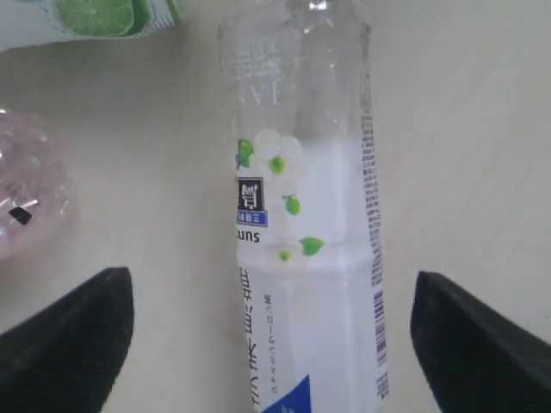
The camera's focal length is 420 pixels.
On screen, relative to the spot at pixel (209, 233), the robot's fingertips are lower.
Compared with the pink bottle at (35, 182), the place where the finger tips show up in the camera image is lower.
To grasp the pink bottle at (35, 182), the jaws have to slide left.
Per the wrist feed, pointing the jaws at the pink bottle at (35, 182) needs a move up.
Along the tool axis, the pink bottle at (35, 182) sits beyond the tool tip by 61 mm.
